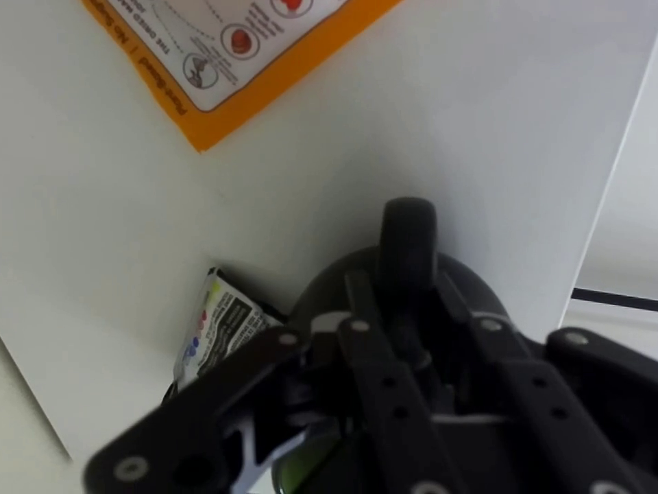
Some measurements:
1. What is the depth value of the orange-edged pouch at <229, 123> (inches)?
I'd say 8.7in.
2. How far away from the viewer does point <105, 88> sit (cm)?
I'd say 22.3cm.
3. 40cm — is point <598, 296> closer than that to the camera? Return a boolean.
False
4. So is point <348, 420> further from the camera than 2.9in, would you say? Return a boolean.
True
